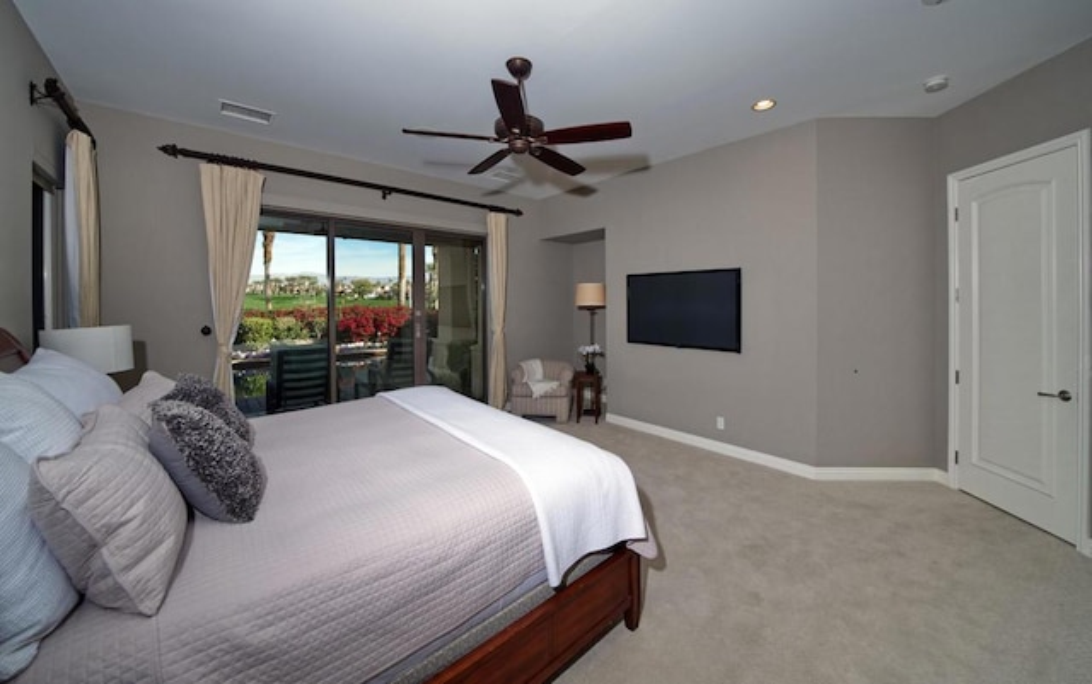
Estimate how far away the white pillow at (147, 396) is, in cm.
185.5
